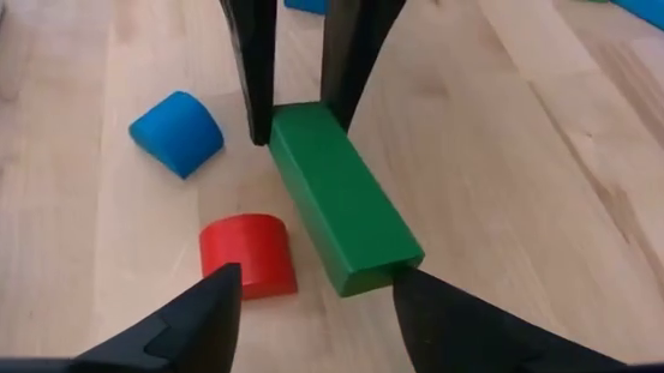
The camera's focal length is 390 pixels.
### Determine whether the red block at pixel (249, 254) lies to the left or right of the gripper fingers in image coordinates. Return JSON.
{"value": "left"}

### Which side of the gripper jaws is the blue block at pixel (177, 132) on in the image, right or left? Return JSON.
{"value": "left"}

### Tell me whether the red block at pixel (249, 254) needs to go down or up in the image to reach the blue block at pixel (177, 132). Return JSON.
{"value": "up"}

